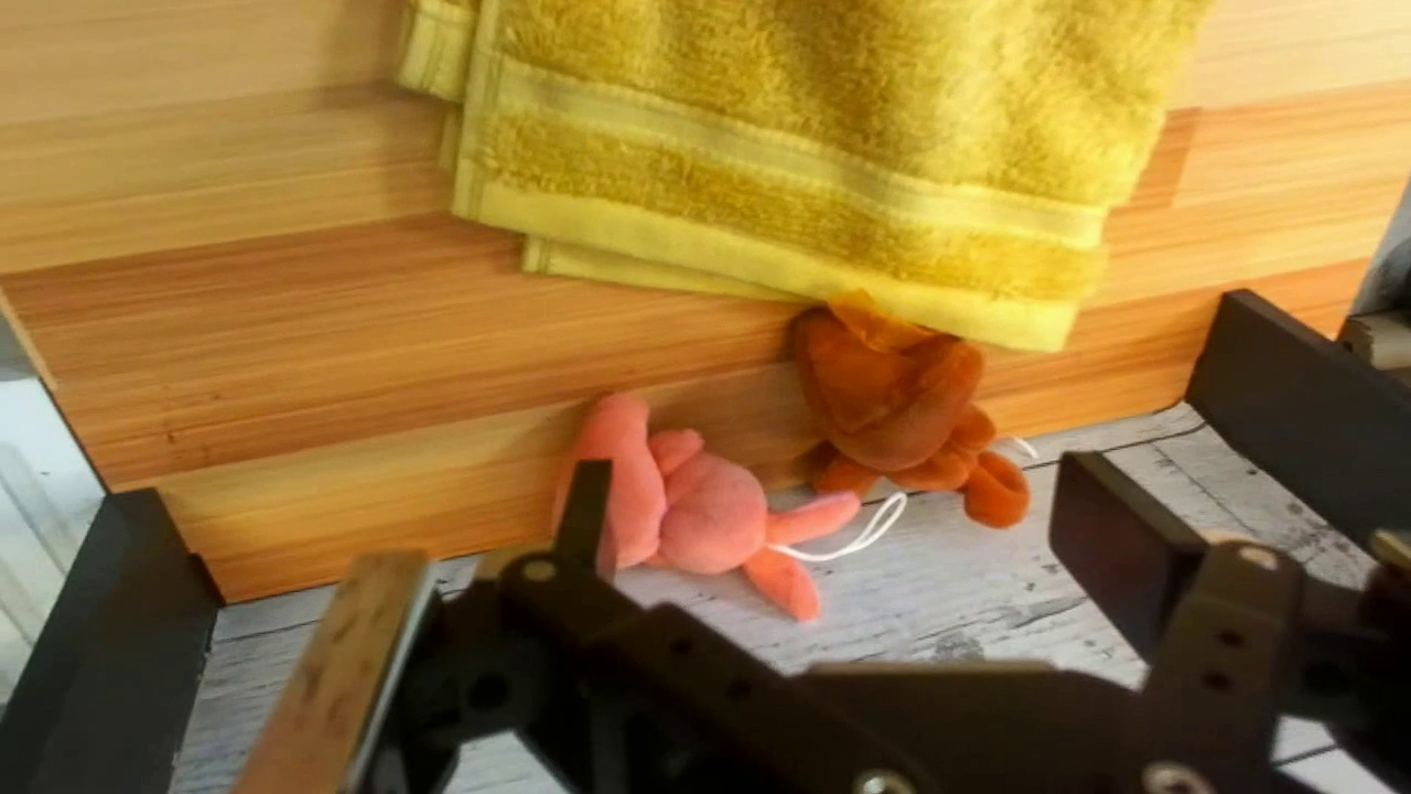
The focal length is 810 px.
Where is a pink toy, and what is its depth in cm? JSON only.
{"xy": [712, 513], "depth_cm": 22.3}
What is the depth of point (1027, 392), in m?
0.263
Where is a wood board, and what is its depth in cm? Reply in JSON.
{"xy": [275, 330], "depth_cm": 19.5}
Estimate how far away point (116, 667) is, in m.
0.187
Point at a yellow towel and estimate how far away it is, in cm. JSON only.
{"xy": [839, 143], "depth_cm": 18.3}
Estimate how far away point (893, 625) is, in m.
0.221
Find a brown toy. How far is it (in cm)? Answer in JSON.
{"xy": [882, 403], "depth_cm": 21.6}
